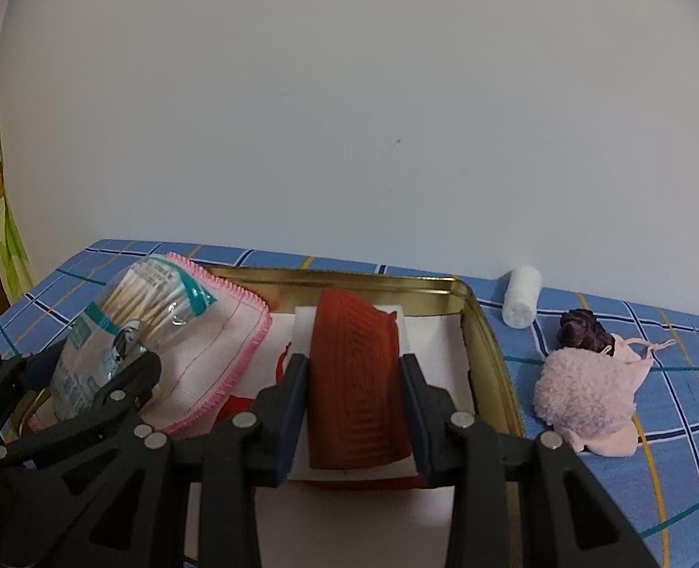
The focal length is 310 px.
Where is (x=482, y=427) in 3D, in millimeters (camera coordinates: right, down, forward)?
(37, 40, 72)

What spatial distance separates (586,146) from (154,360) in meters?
0.38

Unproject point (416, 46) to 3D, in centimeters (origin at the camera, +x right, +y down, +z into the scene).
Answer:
(6.1, -21.6, 20.9)

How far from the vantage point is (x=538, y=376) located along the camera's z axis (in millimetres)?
190

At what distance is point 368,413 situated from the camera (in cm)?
10.4

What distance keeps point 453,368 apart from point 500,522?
0.526 ft

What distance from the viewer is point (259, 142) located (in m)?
0.29

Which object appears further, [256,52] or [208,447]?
[256,52]

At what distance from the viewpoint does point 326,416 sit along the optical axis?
10.1 cm

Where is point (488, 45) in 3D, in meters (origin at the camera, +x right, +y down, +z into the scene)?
(0.125, -0.216, 0.190)

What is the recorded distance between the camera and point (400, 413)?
10.7 cm

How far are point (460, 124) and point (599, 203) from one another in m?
0.17

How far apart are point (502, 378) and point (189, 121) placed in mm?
400

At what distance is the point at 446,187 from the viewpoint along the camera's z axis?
0.896ft

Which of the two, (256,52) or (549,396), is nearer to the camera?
(549,396)

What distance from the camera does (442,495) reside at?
0.401 feet

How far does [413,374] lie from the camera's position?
0.338ft

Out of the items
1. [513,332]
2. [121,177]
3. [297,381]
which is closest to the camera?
[297,381]

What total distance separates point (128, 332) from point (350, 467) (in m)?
0.11

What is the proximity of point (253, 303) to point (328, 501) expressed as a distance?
15.8 cm

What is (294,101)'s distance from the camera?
0.26 m

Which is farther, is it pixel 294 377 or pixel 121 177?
pixel 121 177

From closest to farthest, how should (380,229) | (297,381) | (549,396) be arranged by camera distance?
(297,381) → (549,396) → (380,229)
